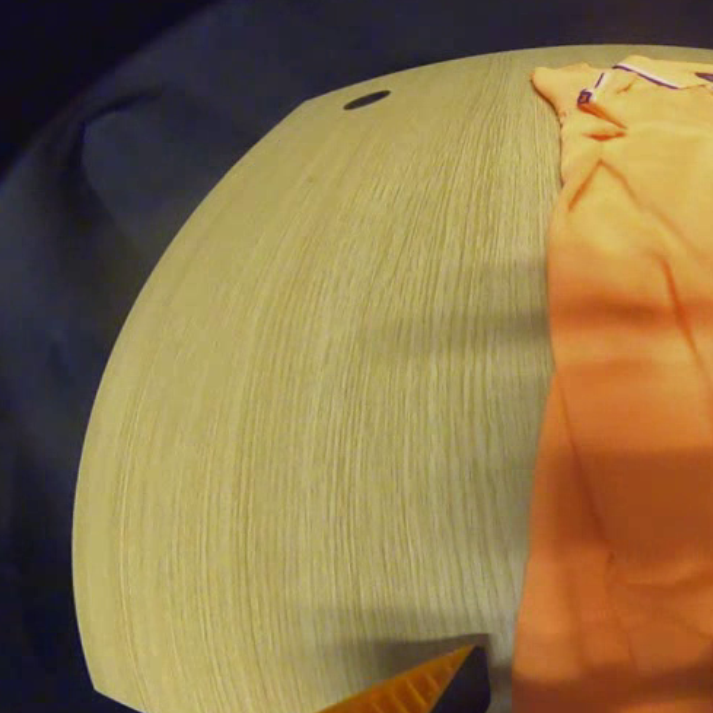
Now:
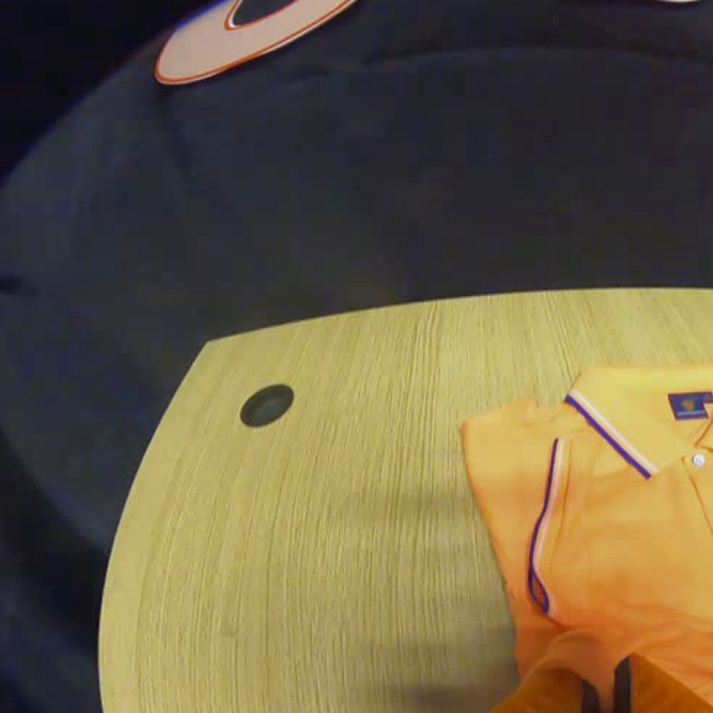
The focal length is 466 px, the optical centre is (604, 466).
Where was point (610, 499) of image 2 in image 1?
[645, 96]
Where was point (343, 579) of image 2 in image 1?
[420, 151]
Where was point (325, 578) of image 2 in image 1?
[404, 154]
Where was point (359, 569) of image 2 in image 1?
[435, 144]
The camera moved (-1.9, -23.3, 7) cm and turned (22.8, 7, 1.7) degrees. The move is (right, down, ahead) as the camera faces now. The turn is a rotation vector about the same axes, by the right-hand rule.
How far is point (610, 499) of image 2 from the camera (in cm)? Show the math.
Same point in image 1: (645, 96)
Lens distortion: too large to triangulate
Depth: about 31.0 cm
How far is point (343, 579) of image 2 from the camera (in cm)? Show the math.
Same point in image 1: (420, 151)
Lens distortion: too large to triangulate
Depth: about 25.4 cm
